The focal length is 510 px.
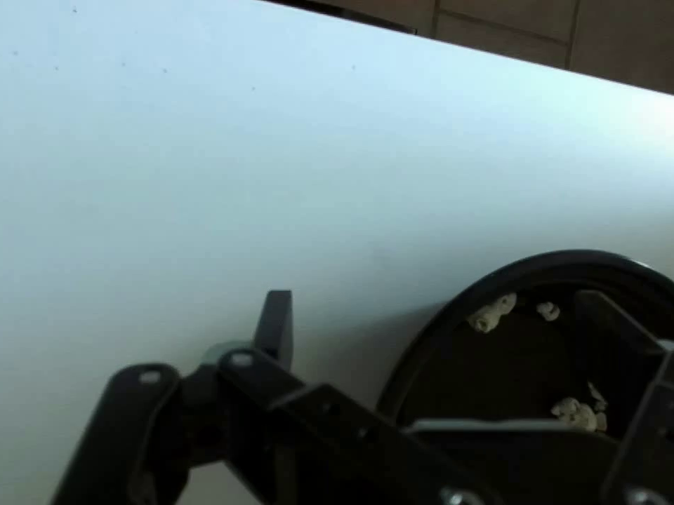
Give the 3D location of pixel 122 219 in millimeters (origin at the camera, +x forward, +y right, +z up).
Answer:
(212, -89, 14)

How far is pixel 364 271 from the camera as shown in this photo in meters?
0.238

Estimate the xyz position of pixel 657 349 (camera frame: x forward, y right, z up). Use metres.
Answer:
(0.125, 0.077, -0.023)

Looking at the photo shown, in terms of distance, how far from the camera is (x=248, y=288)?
8.92 inches

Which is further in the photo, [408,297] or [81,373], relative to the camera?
[408,297]

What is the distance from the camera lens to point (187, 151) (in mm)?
216

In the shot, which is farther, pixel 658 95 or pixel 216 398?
pixel 658 95

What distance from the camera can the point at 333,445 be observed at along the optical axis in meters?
0.082

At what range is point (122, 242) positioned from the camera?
0.698ft

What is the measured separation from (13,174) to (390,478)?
0.197 m

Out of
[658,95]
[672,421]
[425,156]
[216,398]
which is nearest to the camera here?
[672,421]

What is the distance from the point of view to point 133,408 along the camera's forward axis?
9.7 centimetres

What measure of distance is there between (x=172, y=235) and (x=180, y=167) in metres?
0.029

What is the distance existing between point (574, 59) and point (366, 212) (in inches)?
39.98

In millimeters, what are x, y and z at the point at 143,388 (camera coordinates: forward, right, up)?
(102, -39, -27)

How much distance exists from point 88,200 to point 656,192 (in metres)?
0.277

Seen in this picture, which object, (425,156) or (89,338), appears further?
(425,156)

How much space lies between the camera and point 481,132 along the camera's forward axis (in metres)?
0.246

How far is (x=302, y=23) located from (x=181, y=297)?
0.423 feet

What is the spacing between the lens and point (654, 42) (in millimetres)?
1095

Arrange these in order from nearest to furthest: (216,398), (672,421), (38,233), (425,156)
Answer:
(672,421), (216,398), (38,233), (425,156)

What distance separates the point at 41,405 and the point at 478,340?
19.2 cm

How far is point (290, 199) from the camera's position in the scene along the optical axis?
0.745ft
